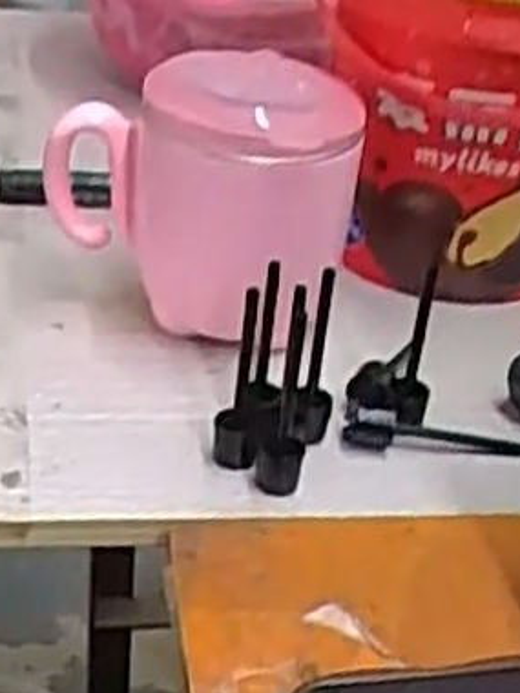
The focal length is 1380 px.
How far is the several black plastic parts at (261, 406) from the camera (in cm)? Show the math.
Edges: (324, 269), (268, 495)
True span ≈ 7.6 cm
Span in pixels = √((324 − 268)² + (495 − 269)²) = 233 px
Distance = focal length × true span ÷ span in pixels = 1380 × 7.6 ÷ 233 = 45.0 cm
